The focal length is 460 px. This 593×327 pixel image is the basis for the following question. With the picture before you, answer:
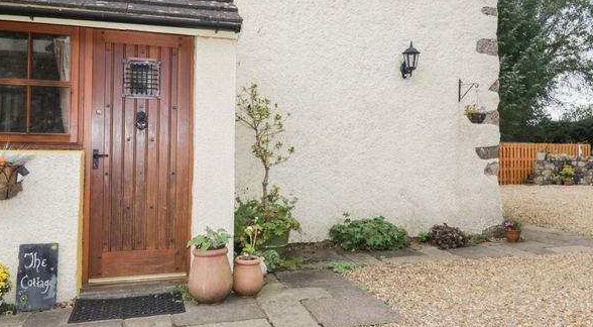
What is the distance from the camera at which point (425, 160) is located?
646 centimetres

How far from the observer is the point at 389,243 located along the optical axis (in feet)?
19.8

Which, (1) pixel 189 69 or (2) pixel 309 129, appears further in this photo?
(2) pixel 309 129

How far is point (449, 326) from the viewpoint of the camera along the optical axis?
3581mm

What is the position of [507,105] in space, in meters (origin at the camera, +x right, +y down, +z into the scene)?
(8.02, -2.20, 16.95)

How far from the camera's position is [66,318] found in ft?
12.4

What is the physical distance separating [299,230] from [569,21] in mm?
27377

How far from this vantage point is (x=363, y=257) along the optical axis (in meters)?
5.69

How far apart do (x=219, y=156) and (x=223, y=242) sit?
83cm

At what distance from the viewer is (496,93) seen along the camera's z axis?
6.79 metres

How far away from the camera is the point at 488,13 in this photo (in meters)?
6.71

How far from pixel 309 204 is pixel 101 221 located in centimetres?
259

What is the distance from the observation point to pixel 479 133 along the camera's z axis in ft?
21.8

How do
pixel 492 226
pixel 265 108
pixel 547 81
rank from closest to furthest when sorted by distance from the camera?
1. pixel 265 108
2. pixel 492 226
3. pixel 547 81

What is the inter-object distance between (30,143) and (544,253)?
19.9 ft

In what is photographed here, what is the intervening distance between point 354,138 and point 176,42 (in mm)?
2706

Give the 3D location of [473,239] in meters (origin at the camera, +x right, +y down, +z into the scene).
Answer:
(2.56, 1.10, 6.57)

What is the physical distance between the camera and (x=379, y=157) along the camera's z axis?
20.7 ft

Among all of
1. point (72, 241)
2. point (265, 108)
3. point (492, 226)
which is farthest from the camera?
point (492, 226)

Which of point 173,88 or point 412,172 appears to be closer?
point 173,88

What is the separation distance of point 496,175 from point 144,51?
5.14 m

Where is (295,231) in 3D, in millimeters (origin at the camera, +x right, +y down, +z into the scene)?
(-2, 886, 6031)

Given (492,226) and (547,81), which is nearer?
(492,226)
